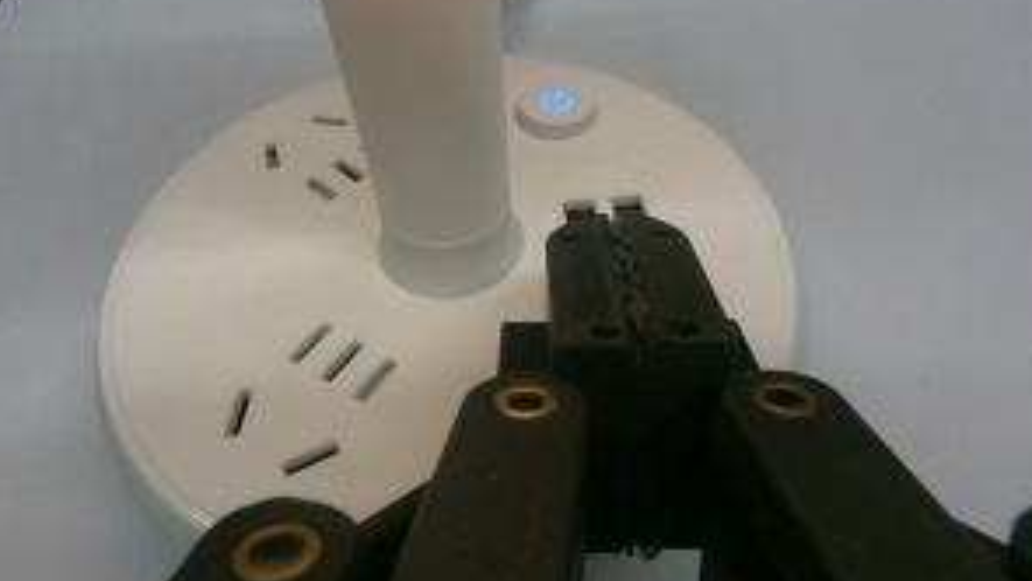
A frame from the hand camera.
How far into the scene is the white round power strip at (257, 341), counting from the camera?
roughly 4.7 inches
